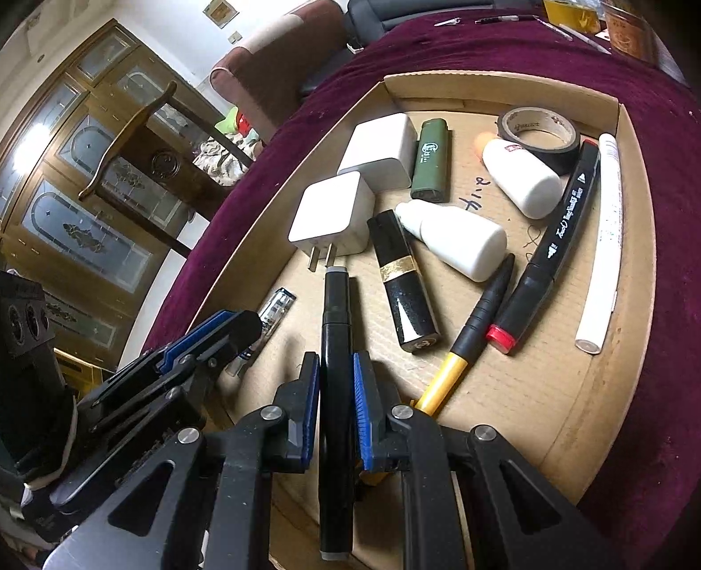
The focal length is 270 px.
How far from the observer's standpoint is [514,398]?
0.292 feet

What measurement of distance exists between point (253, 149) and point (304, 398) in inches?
61.16

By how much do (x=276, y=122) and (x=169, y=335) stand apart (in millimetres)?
1171

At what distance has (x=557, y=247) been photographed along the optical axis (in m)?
0.09

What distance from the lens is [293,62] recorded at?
38.05 inches

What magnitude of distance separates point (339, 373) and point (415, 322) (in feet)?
0.13

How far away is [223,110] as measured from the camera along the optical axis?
7.553ft

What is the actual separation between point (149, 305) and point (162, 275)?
31.1cm

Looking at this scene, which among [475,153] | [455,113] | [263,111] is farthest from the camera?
[263,111]

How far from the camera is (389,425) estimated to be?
76mm

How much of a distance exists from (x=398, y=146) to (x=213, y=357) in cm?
15.3

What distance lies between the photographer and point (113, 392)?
10.1 cm

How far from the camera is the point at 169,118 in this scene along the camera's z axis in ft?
6.44

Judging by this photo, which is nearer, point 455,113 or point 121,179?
point 455,113

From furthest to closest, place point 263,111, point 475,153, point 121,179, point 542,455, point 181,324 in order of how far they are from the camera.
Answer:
point 121,179 → point 263,111 → point 181,324 → point 475,153 → point 542,455

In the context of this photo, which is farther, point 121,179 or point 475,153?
point 121,179

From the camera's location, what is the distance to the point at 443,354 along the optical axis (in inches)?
4.38

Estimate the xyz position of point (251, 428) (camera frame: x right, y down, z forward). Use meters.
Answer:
(-0.028, 0.042, 0.068)

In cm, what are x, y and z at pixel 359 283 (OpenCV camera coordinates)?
(0.5, -0.1, 14.9)

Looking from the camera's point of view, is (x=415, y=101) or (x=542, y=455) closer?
(x=542, y=455)

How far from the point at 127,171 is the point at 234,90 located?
190.2cm

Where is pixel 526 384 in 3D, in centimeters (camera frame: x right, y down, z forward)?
(7.2, 3.9, 8.9)

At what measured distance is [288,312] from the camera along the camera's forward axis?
0.17m
